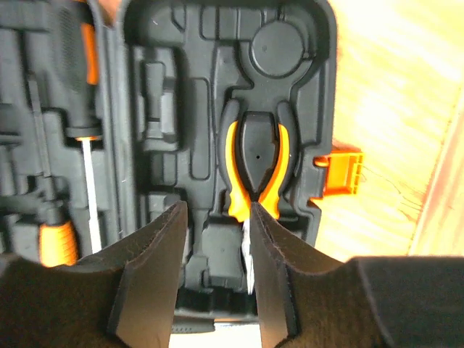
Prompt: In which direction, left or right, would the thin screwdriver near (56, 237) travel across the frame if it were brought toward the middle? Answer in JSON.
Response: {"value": "right"}

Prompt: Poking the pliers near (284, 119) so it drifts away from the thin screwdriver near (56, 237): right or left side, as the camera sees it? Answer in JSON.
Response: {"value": "left"}

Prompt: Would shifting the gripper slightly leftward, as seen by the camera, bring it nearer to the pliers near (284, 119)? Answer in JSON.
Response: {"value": "no"}

